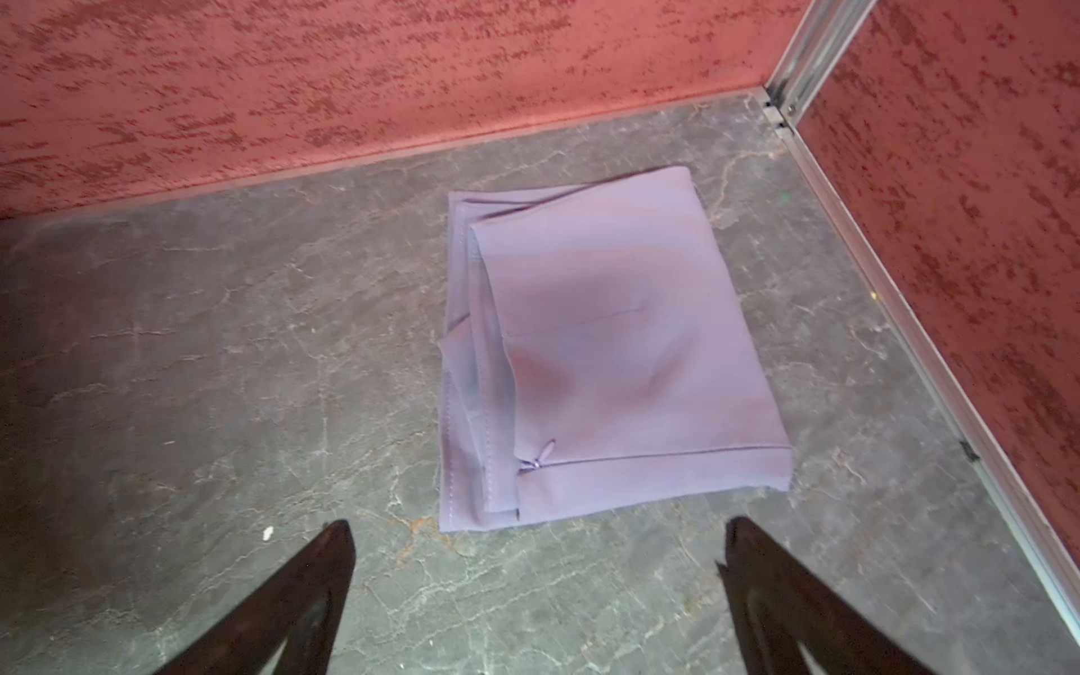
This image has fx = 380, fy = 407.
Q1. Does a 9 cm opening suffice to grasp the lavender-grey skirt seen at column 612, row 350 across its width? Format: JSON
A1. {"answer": false}

